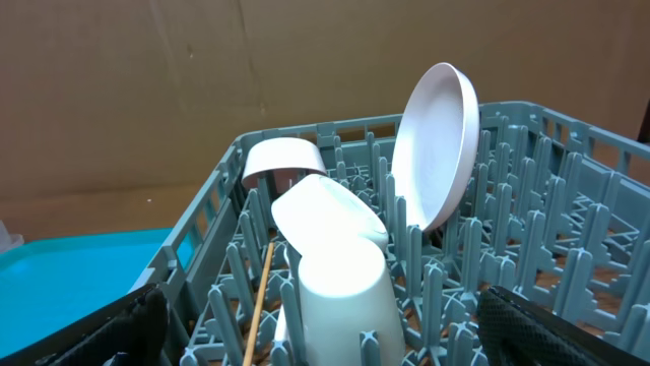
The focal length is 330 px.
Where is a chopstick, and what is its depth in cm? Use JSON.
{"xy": [271, 244], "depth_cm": 39.9}
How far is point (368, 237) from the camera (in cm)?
27.8
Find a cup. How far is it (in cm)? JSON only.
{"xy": [348, 306], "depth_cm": 19.3}
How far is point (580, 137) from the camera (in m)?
0.43
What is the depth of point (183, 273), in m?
0.30
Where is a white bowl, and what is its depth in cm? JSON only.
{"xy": [282, 156], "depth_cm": 41.3}
